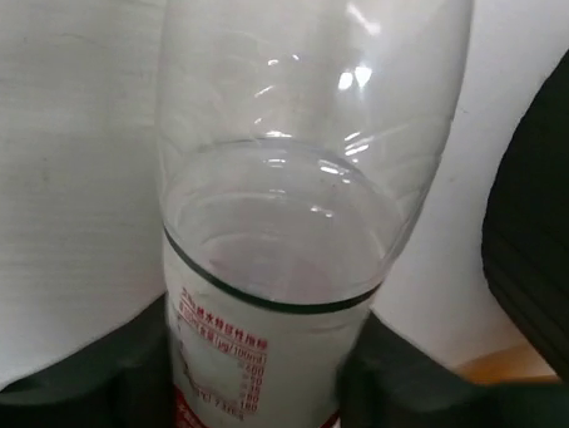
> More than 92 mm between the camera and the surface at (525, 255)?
Yes.
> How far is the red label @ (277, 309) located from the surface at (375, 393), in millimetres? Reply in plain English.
Going straight from the red label @ (277, 309) to the surface at (375, 393) covers 21 mm.
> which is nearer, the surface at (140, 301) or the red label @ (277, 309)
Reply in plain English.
Of the two, the surface at (140, 301) and the red label @ (277, 309), the one nearest the camera is the red label @ (277, 309).
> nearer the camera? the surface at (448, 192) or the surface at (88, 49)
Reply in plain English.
Between the surface at (448, 192) and the surface at (88, 49), the one that comes first in depth is the surface at (88, 49).
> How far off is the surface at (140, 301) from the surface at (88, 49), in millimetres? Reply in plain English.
The actual distance between the surface at (88, 49) and the surface at (140, 301) is close to 78 mm.
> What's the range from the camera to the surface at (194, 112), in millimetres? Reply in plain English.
The camera sees the surface at (194, 112) at a depth of 126 mm.
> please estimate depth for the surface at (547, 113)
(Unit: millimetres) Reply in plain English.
The camera is separated from the surface at (547, 113) by 163 mm.
